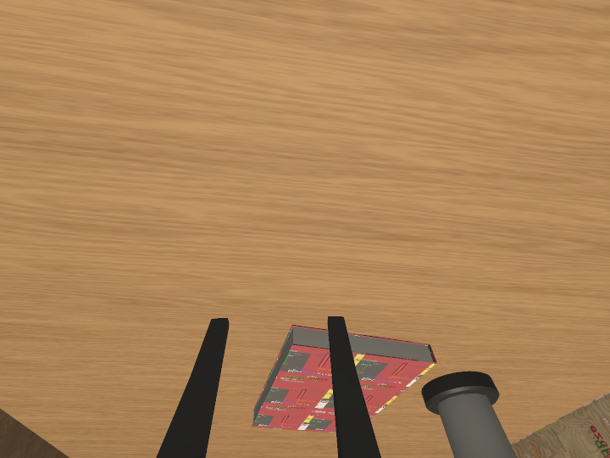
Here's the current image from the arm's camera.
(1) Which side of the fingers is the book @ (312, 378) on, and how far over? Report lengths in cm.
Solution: right: 2.0 cm
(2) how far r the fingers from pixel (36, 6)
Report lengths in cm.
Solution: 16.9 cm
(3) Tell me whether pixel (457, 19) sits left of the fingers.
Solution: nope
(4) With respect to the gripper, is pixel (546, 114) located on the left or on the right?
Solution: right
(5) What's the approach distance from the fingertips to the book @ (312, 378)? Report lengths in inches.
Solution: 2.2 in
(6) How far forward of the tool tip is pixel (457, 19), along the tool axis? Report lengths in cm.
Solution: 9.1 cm
